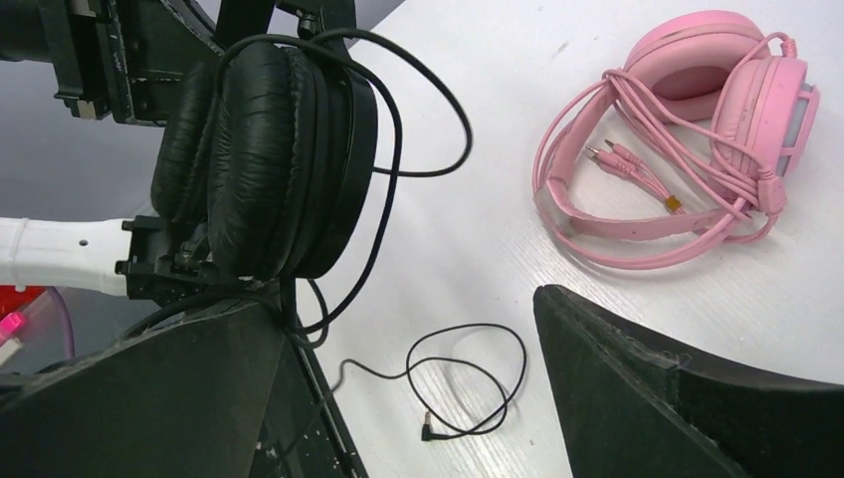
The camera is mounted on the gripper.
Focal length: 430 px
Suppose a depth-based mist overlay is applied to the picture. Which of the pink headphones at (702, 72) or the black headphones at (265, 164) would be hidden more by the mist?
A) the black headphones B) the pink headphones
B) the pink headphones
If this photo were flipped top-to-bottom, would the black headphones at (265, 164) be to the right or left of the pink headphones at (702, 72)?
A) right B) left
B) left
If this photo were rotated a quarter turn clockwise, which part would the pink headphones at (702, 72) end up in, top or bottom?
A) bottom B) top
A) bottom
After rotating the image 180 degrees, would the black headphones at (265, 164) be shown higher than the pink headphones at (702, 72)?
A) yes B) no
A) yes
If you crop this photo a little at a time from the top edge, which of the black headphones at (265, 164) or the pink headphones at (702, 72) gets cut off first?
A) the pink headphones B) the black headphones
A) the pink headphones
